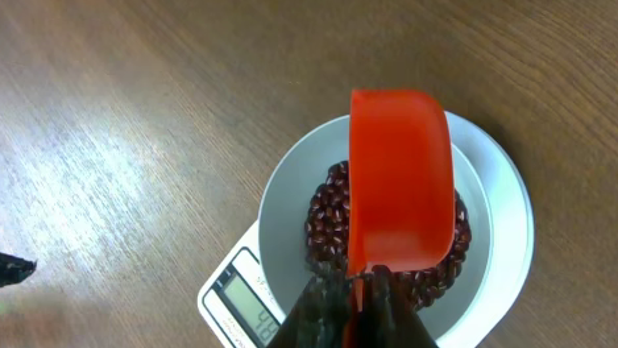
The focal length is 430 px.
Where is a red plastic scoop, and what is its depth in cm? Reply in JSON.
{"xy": [402, 162], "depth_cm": 11.4}
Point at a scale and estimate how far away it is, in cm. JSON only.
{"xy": [240, 309], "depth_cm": 29.2}
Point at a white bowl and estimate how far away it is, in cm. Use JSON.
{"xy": [319, 149], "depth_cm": 24.5}
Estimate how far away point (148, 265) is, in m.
0.342
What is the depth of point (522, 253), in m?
0.232
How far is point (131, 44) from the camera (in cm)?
40.7
